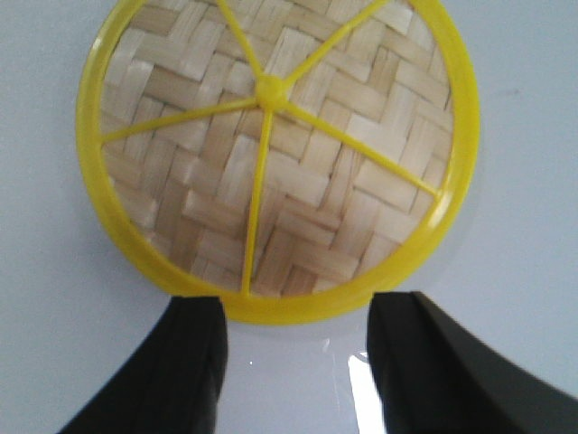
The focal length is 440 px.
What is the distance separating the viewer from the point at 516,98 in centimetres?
26.3

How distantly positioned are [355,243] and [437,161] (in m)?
0.062

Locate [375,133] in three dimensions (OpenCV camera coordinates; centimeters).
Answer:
(4.6, -3.7, 22.7)

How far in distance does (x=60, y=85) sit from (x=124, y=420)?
0.251 metres

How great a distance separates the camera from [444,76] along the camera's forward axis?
0.791 feet

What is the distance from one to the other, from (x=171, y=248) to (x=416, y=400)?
177mm

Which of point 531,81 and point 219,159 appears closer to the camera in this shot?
point 219,159

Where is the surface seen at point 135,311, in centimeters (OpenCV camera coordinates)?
(-8.4, 5.9, 25.1)

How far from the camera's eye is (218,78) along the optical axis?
9.02 inches

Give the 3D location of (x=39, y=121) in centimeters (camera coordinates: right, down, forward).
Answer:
(-14.6, -5.0, 26.6)

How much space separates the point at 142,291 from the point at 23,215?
0.082m

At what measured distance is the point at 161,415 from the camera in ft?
0.234

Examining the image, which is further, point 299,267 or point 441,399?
point 299,267

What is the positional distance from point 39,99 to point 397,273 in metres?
0.231

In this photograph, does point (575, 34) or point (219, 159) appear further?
point (575, 34)

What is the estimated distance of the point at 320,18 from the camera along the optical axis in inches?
9.28

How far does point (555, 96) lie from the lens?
0.861 feet

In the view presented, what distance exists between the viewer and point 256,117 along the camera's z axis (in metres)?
0.223

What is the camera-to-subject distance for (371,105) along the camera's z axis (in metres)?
0.229

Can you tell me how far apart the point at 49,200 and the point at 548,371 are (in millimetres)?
296

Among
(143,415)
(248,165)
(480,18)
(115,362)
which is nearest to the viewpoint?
(143,415)

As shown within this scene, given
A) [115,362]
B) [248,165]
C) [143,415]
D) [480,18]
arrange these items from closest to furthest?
[143,415], [248,165], [115,362], [480,18]

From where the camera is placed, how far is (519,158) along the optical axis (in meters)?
0.258
